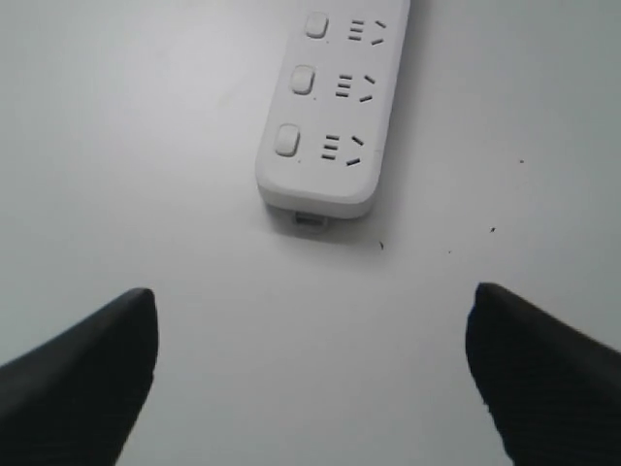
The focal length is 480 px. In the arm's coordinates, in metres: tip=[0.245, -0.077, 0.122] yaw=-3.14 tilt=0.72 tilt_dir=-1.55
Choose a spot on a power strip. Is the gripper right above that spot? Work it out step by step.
Power strip: pixel (320, 155)
Going straight down, the gripper lands at: (315, 366)
Offset right in the picture ≈ 0.003 m
Offset up in the picture ≈ 0.112 m
Picture right, in the arm's axes = (cos(yaw), sin(yaw)) = (cos(-3.14), sin(-3.14)) = (-1.000, -0.002)
Picture up, in the arm's axes = (-sin(yaw), cos(yaw)) = (0.002, -1.000)
Move = offset right × picture right + offset up × picture up = 0.003 × (-1.000, -0.002) + 0.112 × (0.002, -1.000) = (-0.003, -0.112) m
New position = tip + move = (0.245, -0.077) + (-0.003, -0.112) = (0.242, -0.189) m
Length of the move = √((-0.003)² + (-0.112)²) = 0.112 m
Lined up (within 0.02 m)? 0.112 ≥ 0.02, so no
